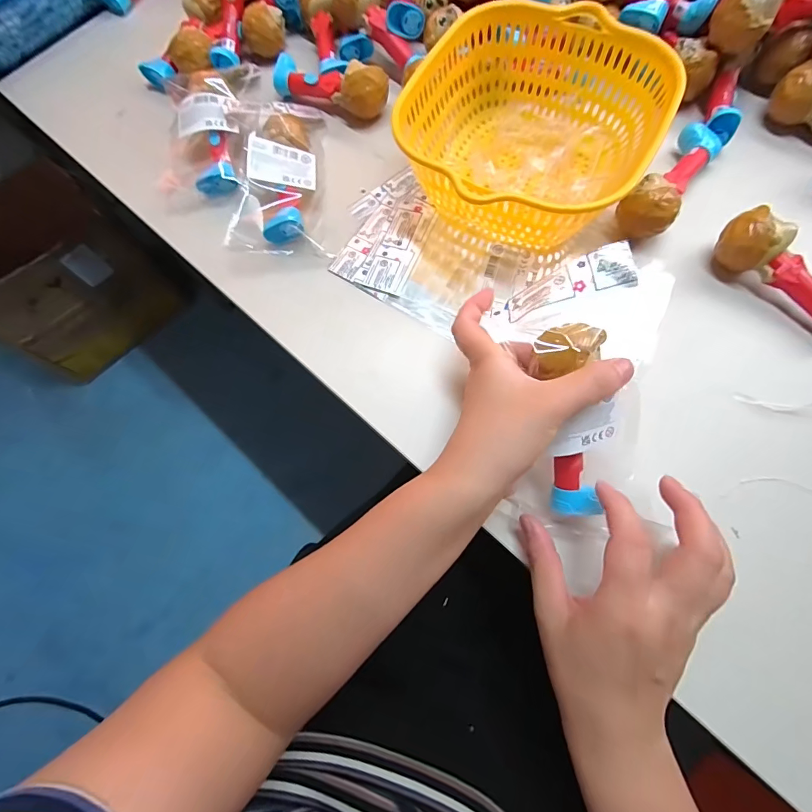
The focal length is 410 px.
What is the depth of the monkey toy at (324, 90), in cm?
42.1
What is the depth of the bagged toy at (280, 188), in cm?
39.7
